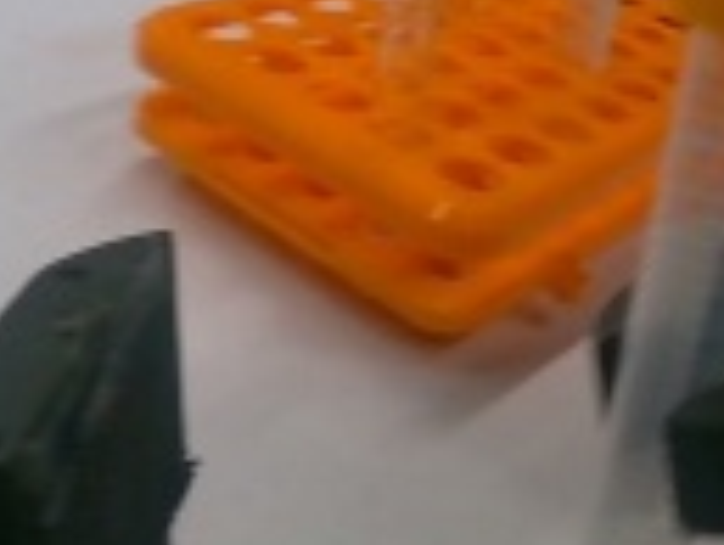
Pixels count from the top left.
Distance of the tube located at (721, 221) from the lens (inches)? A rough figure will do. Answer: 6in
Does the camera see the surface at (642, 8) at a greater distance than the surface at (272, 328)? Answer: yes
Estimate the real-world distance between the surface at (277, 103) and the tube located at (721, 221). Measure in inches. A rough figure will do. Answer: 7in
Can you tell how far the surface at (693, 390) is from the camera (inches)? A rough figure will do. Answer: 6in
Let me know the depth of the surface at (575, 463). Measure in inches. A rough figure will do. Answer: 12in
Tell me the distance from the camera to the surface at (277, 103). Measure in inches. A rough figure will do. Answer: 12in
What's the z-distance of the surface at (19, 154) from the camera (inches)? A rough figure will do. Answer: 14in
